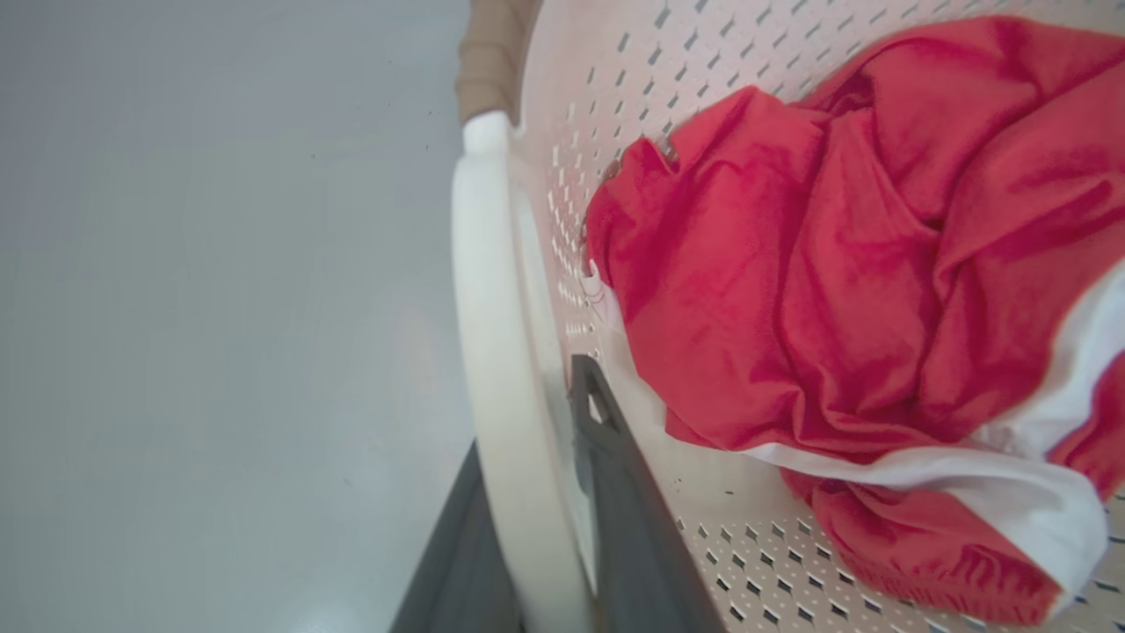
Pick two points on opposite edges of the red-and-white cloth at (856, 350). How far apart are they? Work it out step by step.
Actual span: about 19.6 cm
Opposite edges: (856, 58), (856, 573)
Span in the image = 573 - 58 = 515 px
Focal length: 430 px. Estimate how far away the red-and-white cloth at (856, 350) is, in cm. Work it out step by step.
Distance from the camera = focal length * actual span / span in the image = 430 * 19.6 / 515 = 16.4 cm
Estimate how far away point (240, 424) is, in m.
0.220
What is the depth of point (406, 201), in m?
0.261
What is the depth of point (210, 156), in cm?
26.2
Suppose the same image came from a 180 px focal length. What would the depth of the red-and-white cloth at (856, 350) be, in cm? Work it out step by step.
Distance from the camera = focal length * actual span / span in the image = 180 * 19.6 / 515 = 6.9 cm
